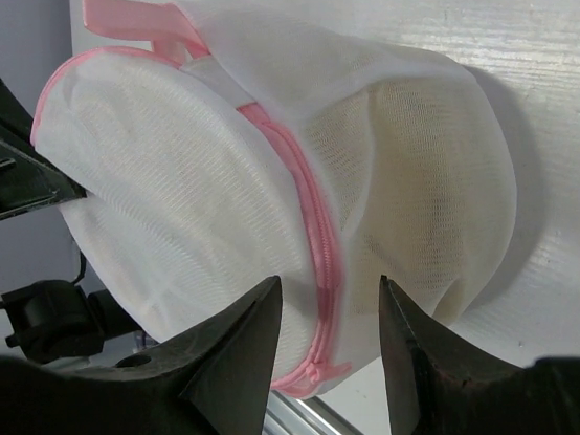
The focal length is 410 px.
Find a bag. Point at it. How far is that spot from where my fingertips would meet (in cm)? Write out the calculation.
Where the fingertips would meet: pixel (328, 287), depth ~ 14.9 cm
Bag: pixel (251, 186), depth ~ 13.6 cm
Ahead = object depth - fingertip depth = 13.6 - 14.9 = -1.3 cm
Right of the fingertips ~ -2.5 cm
Down from the fingertips ~ -3.5 cm
Total distance = sqrt(ahead**2 + right**2 + down**2) = sqrt((-1.3)**2 + (-2.5)**2 + (-3.5)**2) = 4.5 cm
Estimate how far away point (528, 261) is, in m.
0.223
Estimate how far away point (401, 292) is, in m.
0.127
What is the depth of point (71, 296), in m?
0.465
